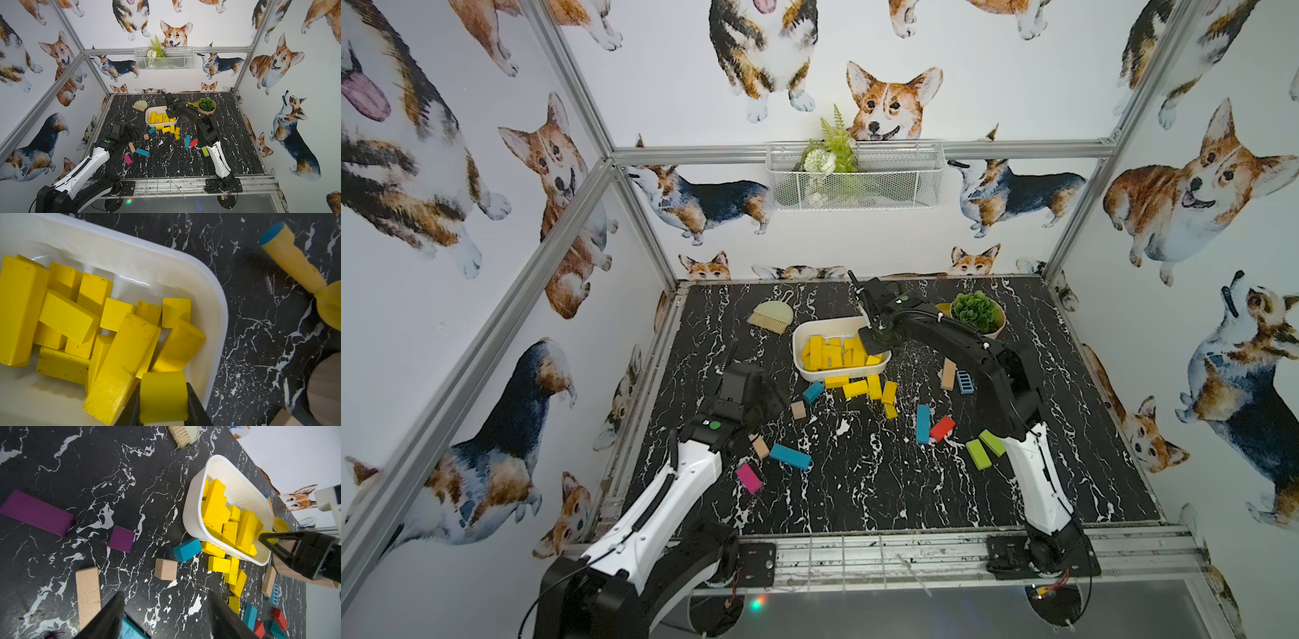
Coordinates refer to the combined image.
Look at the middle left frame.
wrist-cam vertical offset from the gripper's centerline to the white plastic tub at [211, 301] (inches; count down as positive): -2.2
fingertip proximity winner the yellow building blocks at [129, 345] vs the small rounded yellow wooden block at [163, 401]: small rounded yellow wooden block
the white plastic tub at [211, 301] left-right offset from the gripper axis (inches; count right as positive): +1.5
